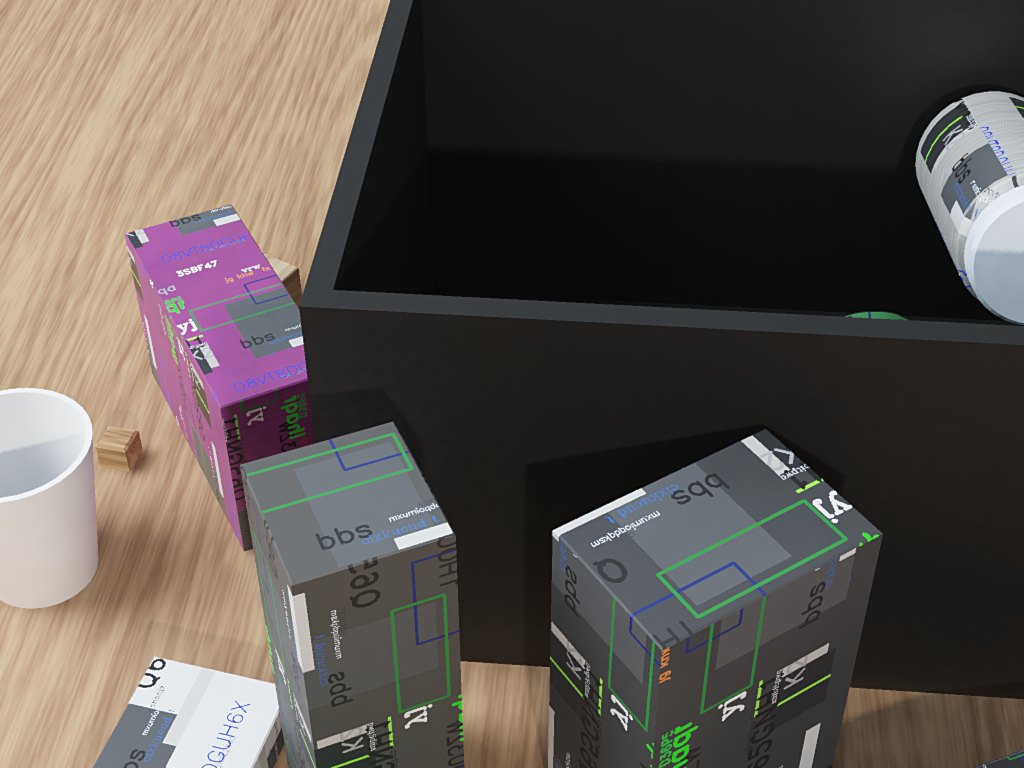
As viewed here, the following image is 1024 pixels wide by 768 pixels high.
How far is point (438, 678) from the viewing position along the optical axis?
2.108 feet

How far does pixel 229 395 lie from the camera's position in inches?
31.00

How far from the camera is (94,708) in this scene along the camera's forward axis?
77.4 centimetres

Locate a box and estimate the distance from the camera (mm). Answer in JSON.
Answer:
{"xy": [358, 603], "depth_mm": 595}

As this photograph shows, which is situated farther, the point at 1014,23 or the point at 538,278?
the point at 538,278

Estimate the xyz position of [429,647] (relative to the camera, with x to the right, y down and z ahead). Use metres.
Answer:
(-0.032, 0.103, 0.628)

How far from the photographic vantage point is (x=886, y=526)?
0.707 meters

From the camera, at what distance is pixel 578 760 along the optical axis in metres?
0.693

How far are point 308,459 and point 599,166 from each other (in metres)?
0.376

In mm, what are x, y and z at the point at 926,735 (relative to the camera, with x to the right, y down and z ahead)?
(196, 166, 761)

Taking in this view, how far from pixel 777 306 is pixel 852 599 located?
14.95 inches

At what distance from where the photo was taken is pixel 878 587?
0.734 metres

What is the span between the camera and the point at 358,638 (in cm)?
60.8

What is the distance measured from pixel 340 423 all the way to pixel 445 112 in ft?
0.949

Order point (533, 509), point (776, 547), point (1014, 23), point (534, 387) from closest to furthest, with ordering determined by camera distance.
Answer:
1. point (776, 547)
2. point (534, 387)
3. point (533, 509)
4. point (1014, 23)

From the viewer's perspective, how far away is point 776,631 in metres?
0.621

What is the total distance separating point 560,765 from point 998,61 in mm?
449

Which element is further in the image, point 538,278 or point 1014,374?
point 538,278
